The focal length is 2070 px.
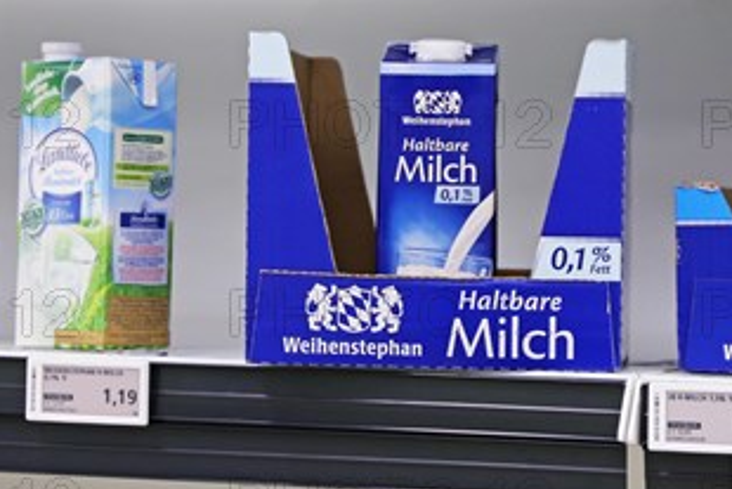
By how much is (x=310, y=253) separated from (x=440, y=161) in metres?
0.14

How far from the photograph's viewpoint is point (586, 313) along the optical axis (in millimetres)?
1619

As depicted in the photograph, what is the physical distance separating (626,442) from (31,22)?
48.9 inches

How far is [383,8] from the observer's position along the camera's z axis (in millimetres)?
2442

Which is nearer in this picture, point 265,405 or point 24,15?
point 265,405

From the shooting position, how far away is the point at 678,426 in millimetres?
1584

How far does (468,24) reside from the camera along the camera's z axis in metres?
2.41

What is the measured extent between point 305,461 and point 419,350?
134 millimetres

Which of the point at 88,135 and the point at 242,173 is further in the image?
the point at 242,173

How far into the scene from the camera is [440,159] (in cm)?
173

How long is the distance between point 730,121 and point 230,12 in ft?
2.04

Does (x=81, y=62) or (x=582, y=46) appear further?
(x=582, y=46)

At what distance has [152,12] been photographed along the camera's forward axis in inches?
99.7

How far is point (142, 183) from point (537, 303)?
40 cm

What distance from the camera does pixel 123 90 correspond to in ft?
5.91

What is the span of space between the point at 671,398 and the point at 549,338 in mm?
110

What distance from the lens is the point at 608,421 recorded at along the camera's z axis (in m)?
1.60

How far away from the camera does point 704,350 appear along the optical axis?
166 cm

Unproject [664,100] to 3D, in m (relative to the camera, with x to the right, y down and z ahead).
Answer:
(0.34, -0.16, 2.35)

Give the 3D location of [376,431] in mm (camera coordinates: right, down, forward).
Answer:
(9, 149, 1662)

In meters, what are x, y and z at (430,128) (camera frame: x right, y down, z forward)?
(0.05, -0.10, 1.72)
